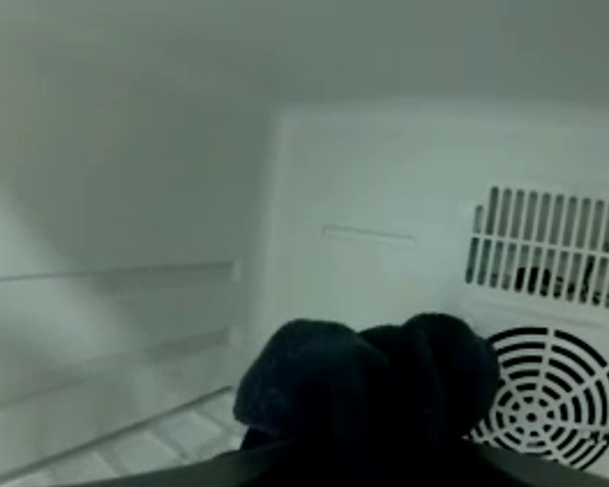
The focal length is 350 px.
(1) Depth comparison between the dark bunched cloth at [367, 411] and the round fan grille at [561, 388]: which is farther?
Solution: The round fan grille, it's more distant.
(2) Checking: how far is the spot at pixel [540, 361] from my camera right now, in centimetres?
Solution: The depth is 12.2 centimetres.
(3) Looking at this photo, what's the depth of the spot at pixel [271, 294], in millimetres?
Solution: The spot at pixel [271, 294] sits about 223 millimetres away.
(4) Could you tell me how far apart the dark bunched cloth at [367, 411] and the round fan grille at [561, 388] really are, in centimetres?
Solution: My estimate is 10.2 centimetres.
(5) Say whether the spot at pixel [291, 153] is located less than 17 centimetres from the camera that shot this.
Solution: No
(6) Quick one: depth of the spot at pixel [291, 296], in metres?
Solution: It's 0.214 metres away.
